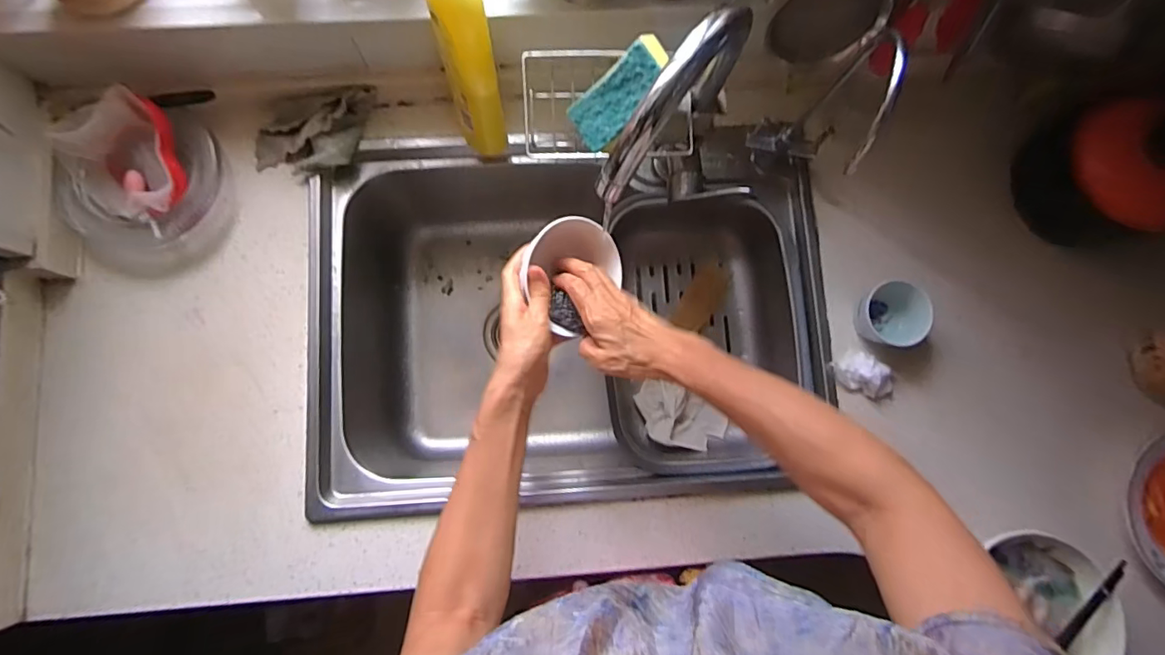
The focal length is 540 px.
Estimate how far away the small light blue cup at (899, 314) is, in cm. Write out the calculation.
Endpoints: (855, 314), (933, 314)
Real size: about 9.3 cm
Size in pixels = 933 - 855 = 78 px
Distance from the camera = focal length * real size / size in pixels = 540 * 9.3 / 78 = 64.4 cm
